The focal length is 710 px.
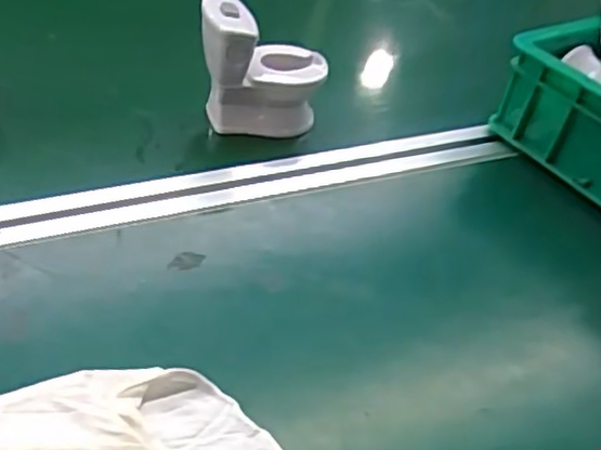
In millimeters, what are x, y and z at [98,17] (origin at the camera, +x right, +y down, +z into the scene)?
(-237, -241, 821)

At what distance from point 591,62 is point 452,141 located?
0.13 metres

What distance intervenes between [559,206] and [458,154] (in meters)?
0.09

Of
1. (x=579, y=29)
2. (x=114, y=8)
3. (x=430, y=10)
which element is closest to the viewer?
(x=579, y=29)

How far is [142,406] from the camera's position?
36.4cm

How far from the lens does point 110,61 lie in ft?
2.84

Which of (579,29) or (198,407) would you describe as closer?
(198,407)

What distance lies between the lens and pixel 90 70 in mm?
867

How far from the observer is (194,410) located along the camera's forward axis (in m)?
0.37

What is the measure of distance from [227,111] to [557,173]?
0.845 feet

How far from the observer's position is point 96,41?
841 mm

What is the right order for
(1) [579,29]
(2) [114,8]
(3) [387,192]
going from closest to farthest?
(3) [387,192], (1) [579,29], (2) [114,8]

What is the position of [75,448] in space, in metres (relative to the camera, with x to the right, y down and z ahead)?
(-0.111, 0.110, 0.333)

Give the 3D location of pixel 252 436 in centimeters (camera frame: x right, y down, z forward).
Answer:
(-2.5, 11.1, 36.4)

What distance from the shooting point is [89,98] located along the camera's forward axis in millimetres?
896

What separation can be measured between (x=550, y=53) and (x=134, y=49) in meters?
0.48

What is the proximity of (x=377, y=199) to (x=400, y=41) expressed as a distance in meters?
0.50

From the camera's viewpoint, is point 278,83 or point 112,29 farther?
point 112,29

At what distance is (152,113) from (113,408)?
63.4cm

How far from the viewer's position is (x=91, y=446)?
335 millimetres

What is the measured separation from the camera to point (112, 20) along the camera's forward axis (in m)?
0.82

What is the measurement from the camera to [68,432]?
13.33 inches
